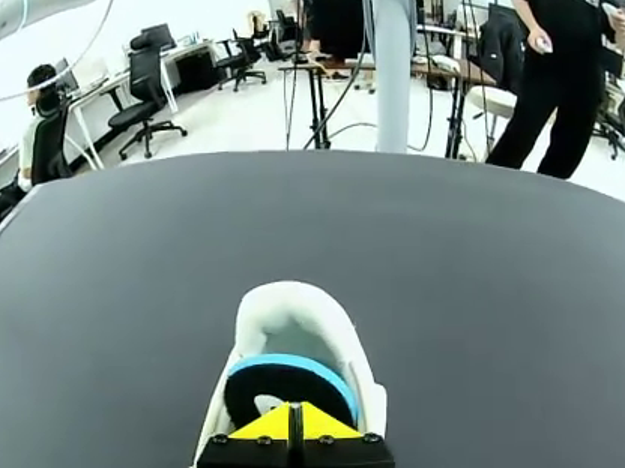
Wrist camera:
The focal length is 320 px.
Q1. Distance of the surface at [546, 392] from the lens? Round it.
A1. 17 cm.

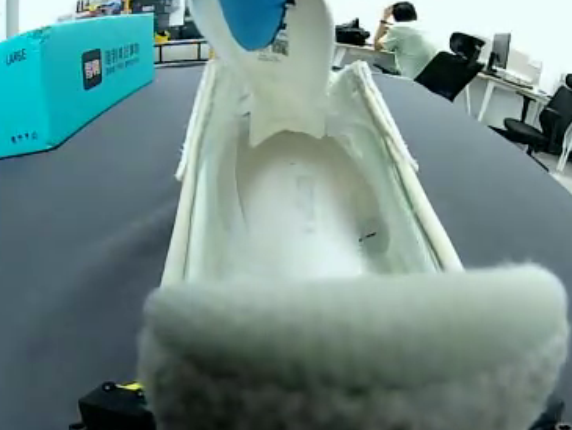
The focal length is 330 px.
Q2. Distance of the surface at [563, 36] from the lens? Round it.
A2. 241 cm.

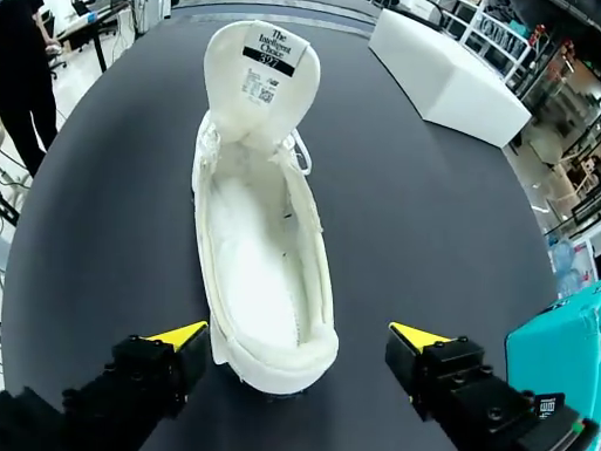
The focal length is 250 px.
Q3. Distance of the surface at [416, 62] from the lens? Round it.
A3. 39 cm.

